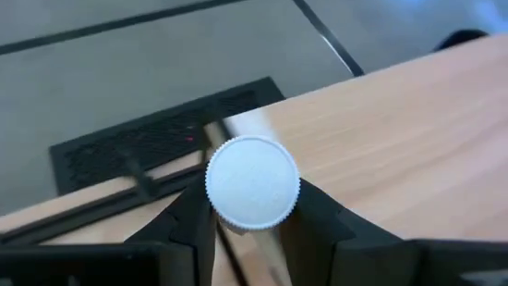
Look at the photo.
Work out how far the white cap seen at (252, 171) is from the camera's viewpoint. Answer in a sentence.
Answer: Relative to the camera, the white cap seen at (252, 171) sits at a depth of 8.4 cm.
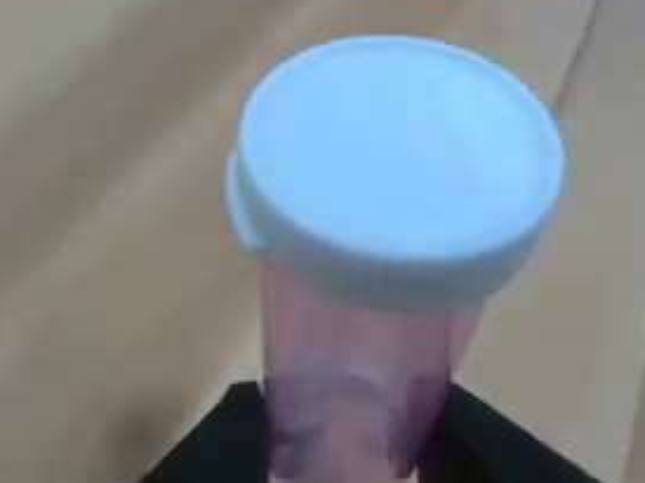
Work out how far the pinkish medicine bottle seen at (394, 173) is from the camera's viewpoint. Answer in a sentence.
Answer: Relative to the camera, the pinkish medicine bottle seen at (394, 173) sits at a depth of 6.4 cm.
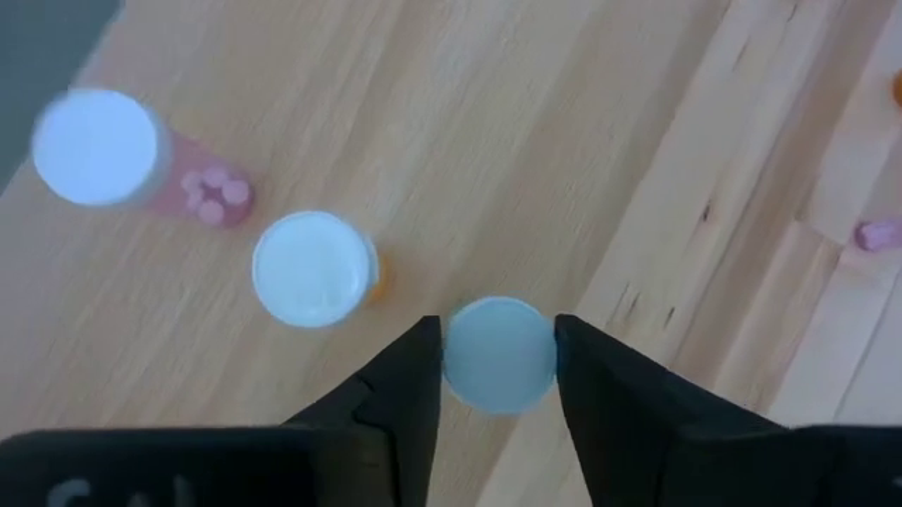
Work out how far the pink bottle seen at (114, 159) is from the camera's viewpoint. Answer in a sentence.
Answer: Relative to the camera, the pink bottle seen at (114, 159) sits at a depth of 9.9 cm.
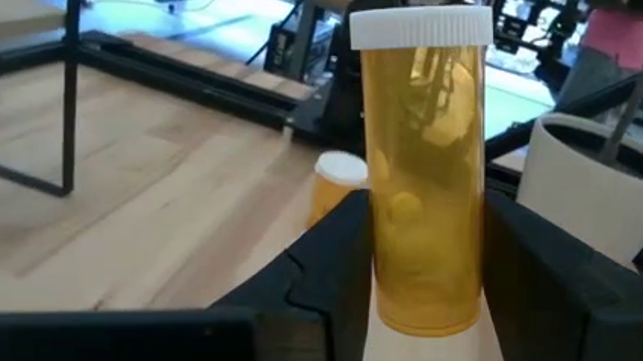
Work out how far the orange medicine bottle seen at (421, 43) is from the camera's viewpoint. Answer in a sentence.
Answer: Relative to the camera, the orange medicine bottle seen at (421, 43) sits at a depth of 8.9 cm.
